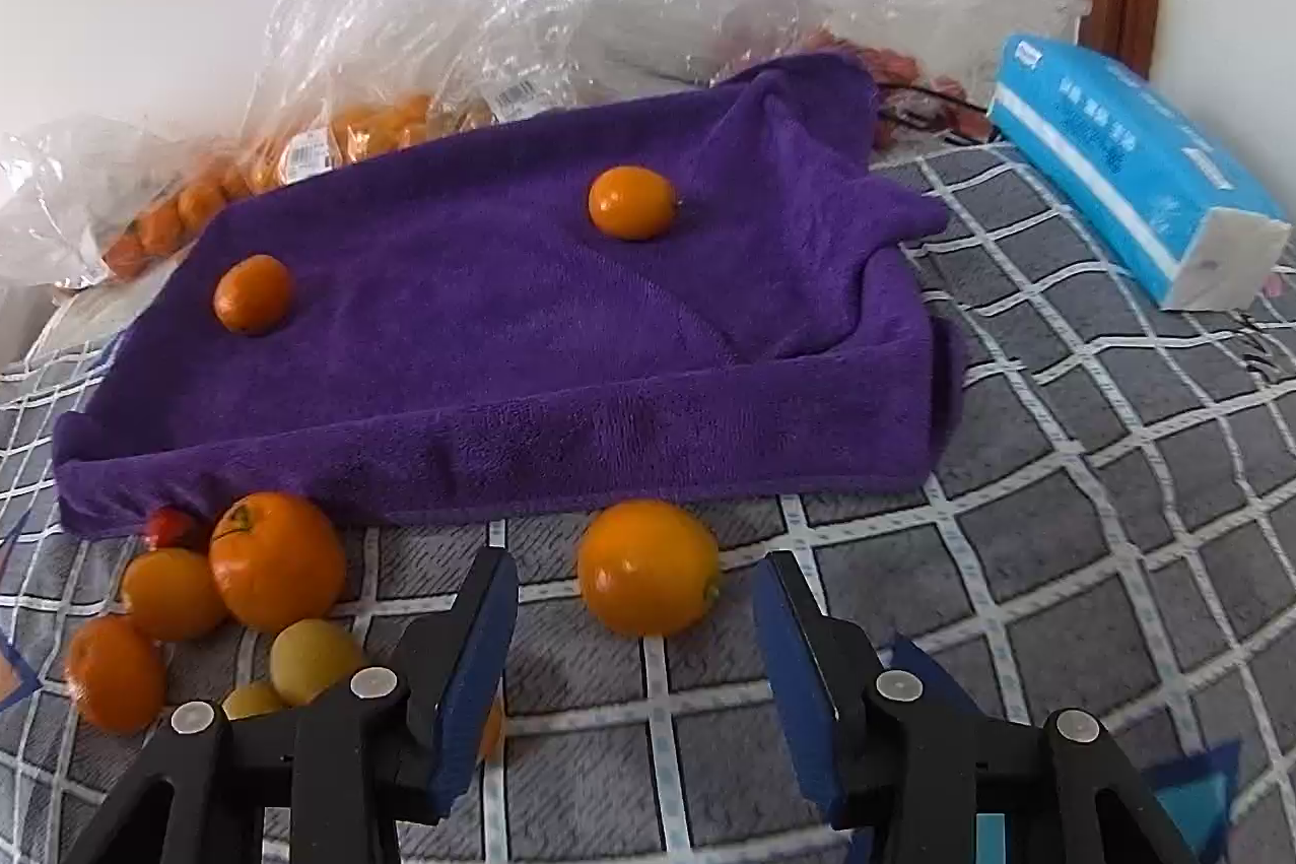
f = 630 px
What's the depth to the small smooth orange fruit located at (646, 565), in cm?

13.9 cm

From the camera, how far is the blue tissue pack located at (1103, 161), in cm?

19.8 cm

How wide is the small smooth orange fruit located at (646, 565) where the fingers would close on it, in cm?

3.3 cm

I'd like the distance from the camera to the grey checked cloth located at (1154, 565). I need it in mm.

126 mm

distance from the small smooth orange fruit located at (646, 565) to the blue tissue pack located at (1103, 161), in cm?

25.2 cm

